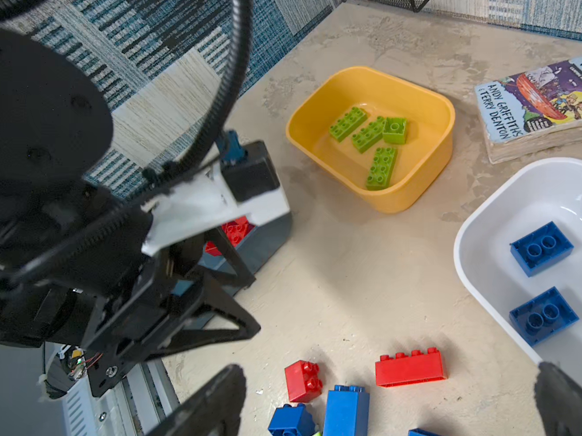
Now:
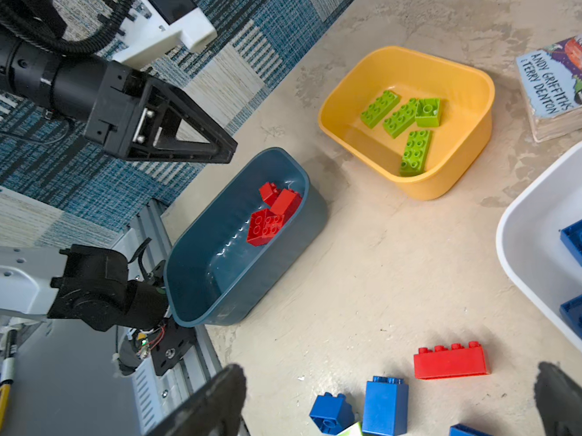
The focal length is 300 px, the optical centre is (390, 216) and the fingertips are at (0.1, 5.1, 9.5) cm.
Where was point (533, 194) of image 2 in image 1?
[486, 210]
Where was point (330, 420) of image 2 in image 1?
[291, 430]
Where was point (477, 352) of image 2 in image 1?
[435, 358]
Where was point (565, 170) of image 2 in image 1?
[514, 190]
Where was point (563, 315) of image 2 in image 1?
[512, 321]
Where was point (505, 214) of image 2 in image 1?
[462, 228]
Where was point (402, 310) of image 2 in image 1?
[364, 320]
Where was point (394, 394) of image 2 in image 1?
[356, 402]
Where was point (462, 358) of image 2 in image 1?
[422, 364]
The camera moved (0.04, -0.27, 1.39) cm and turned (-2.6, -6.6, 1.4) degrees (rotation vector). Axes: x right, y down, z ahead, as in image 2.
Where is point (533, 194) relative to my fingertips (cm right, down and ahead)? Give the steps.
In image 1: (486, 210)
Lens distortion: small
Without the rotation = (486, 210) rotated by (2.6, 6.6, -1.4) degrees = (526, 193)
Disparity in x = 526 - 533 = -7 px, too small to triangulate
Estimated depth ≈ 27.3 cm
Right of the camera = (x - centre x) · depth / focal length = (533 - 390) · 27.3 / 300 = 13.0 cm
Down from the camera = (y - centre y) · depth / focal length = (194 - 216) · 27.3 / 300 = -2.0 cm
From the fingertips = (right, down, depth) - fingertips = (13.0, -2.0, 27.3) - (0.1, 5.1, 9.5) = (12.9, -7.1, 17.8) cm
Between the fingers? no
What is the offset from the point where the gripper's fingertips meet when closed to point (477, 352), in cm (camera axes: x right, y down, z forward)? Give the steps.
In image 1: (435, 358)
Lens distortion: small
Without the rotation = (435, 358) rotated by (2.6, 6.6, -1.4) degrees = (473, 343)
Disparity in y = 343 - 352 = -9 px, too small to triangulate
Estimated depth ≈ 26.2 cm
Right of the camera ≈ 7.6 cm
Down from the camera ≈ 11.1 cm
From the fingertips = (right, down, depth) - fingertips = (7.6, 11.1, 26.2) - (0.1, 5.1, 9.5) = (7.5, 6.0, 16.7) cm
Between the fingers? no
